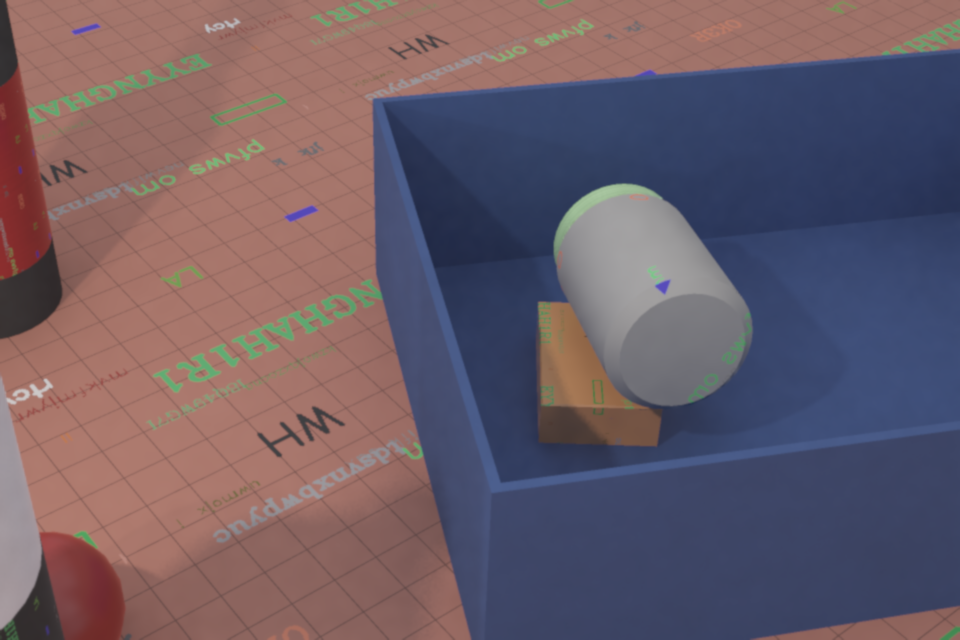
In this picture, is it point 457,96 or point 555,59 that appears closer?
point 457,96

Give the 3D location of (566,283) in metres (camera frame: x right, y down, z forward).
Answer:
(0.045, -0.019, 0.751)

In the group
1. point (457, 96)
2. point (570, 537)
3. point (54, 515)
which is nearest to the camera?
point (570, 537)

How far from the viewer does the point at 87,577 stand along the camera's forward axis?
0.608 m

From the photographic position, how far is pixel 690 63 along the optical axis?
107.3 cm

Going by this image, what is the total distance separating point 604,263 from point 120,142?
404 mm

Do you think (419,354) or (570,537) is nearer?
(570,537)

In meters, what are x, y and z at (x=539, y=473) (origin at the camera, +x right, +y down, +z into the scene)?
(0.030, 0.078, 0.738)

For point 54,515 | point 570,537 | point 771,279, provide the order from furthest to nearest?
point 771,279
point 54,515
point 570,537

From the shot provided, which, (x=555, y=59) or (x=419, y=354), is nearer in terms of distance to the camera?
(x=419, y=354)

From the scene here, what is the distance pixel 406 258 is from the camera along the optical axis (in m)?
0.728

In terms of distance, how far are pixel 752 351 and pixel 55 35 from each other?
582mm

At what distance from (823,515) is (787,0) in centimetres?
64.2

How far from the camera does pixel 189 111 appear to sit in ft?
3.284

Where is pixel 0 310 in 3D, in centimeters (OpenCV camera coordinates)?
(-26.3, -0.5, 79.8)

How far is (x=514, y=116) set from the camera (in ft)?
2.662

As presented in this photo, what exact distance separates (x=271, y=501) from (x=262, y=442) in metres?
0.043

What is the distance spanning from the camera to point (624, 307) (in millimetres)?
681

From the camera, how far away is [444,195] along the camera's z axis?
2.741 ft

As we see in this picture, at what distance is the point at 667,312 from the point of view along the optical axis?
0.680 metres

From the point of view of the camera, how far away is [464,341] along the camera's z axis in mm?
816

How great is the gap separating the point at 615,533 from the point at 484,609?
66mm

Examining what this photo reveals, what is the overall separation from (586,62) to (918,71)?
285 millimetres
